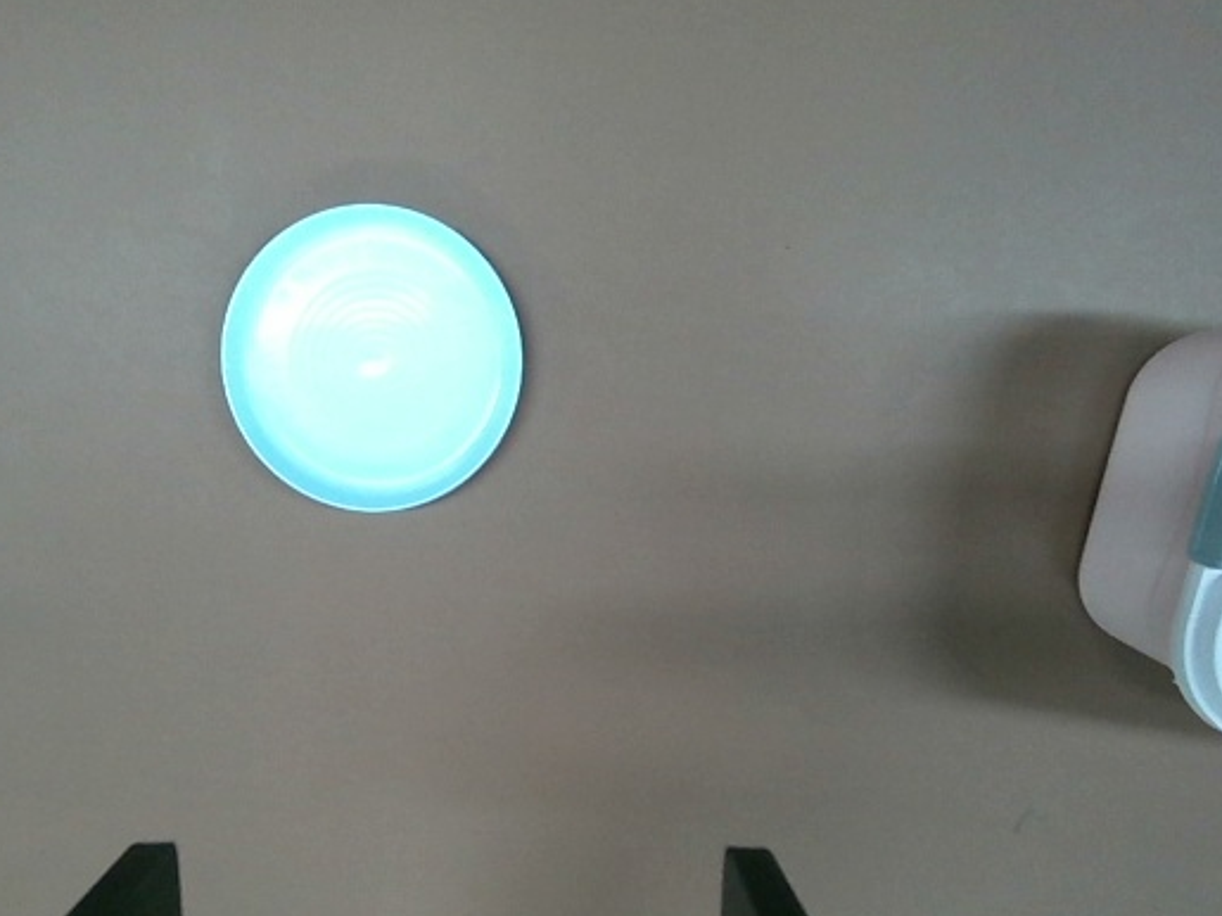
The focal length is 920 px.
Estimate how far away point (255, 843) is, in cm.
64.3
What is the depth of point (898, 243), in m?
0.56
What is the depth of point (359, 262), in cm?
55.9
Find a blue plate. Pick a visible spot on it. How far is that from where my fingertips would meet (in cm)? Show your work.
Where the fingertips would meet: at (450, 899), depth: about 16.4 cm
Blue plate: at (371, 338), depth: about 56.8 cm
Ahead = object depth - fingertip depth = 56.8 - 16.4 = 40.4 cm
Right of the fingertips: about -7.4 cm
Down from the fingertips: about -19.4 cm
Straight-line distance = sqrt(ahead^2 + right^2 + down^2) = sqrt(40.4^2 + (-7.4)^2 + (-19.4)^2) = 45.4 cm
